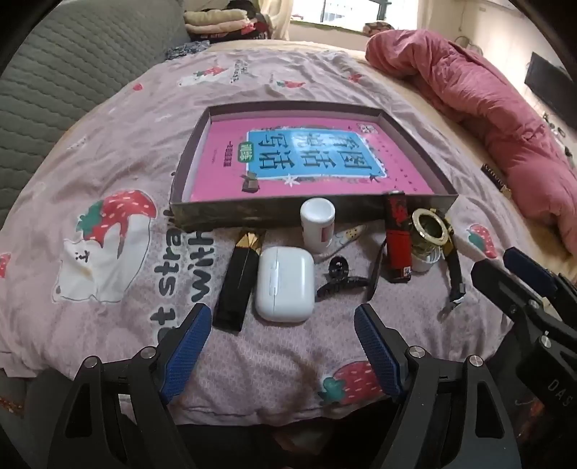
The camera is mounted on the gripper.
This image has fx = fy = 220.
Report the depth value at the surface at 232,287. I need it in centimetres.
15.7
Which is farther out, the surface at 186,403 or the surface at 447,189?
surface at 447,189
From where this photo was taken, how far away is the surface at 151,328? I need it in centimetres.
14.2
please estimate depth for the surface at 265,378
I need it in centimetres.
14.0
Roughly how far is the surface at 265,378 from the surface at 186,403 in the actual scene? I need it in centimetres.
7.0
What's the range from the camera to the surface at 203,362? I need it in centimetres.
13.9
